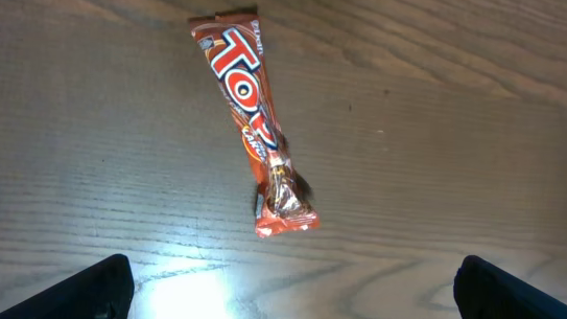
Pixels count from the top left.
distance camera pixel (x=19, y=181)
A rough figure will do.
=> It's about 24 cm away.
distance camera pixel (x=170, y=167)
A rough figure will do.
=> It's about 26 cm away.
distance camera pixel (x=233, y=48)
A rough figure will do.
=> It's about 23 cm away.
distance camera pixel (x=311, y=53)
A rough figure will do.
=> It's about 28 cm away.
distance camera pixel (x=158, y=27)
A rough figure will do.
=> It's about 24 cm away.
